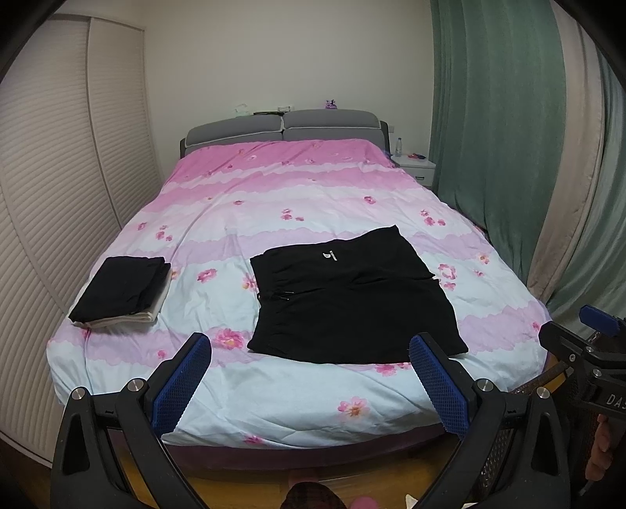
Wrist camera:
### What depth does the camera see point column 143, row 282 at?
Close to 59.1 cm.

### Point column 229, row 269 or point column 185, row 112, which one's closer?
Point column 229, row 269, I think.

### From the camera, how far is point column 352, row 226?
88.0 cm or so.

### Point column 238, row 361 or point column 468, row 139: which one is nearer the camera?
Point column 238, row 361 is nearer the lens.

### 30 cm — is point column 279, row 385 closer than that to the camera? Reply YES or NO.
NO.

